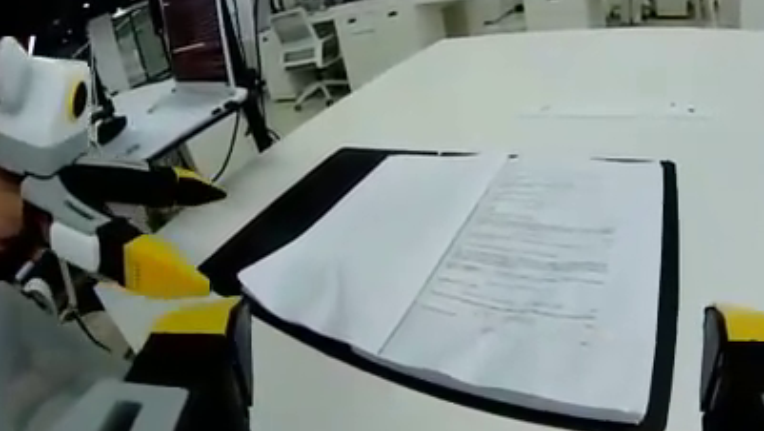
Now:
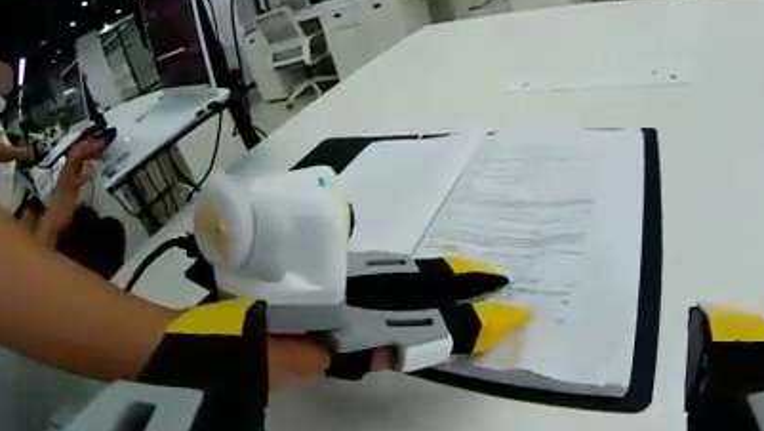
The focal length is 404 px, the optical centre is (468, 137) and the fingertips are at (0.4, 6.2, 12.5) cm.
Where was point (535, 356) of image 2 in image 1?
[555, 380]
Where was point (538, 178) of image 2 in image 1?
[560, 204]
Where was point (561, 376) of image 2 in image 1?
[579, 401]
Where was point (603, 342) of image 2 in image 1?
[621, 368]
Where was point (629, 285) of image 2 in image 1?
[647, 314]
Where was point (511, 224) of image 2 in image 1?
[533, 247]
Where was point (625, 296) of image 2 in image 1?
[643, 325]
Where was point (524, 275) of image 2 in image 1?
[547, 300]
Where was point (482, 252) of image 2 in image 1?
[504, 274]
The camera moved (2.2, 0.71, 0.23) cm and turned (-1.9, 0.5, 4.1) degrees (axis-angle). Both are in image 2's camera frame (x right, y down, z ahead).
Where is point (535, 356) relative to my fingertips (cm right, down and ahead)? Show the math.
In image 1: (555, 380)
Lens distortion: too large to triangulate
Depth by eye ≈ 21.4 cm
Right of the camera ≈ 4.0 cm
Down from the camera ≈ 13.1 cm
Offset = (right, down, depth) − fingertips = (4.0, 13.1, 21.4) − (0.4, 6.2, 12.5) = (3.6, 6.9, 8.9) cm
Is that point where the fingertips would close? no
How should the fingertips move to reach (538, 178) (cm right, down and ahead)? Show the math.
In image 1: (560, 204)
Lens distortion: too large to triangulate
Depth by eye ≈ 37.7 cm
Right of the camera = (x − centre x) × depth ÷ focal length = (538 − 468) × 37.7 ÷ 404 = 6.5 cm
Down from the camera = (y − centre y) × depth ÷ focal length = (178 − 137) × 37.7 ÷ 404 = 3.8 cm
Offset = (right, down, depth) − fingertips = (6.5, 3.8, 37.7) − (0.4, 6.2, 12.5) = (6.1, -2.4, 25.2) cm
Is that point where the fingertips would close? no
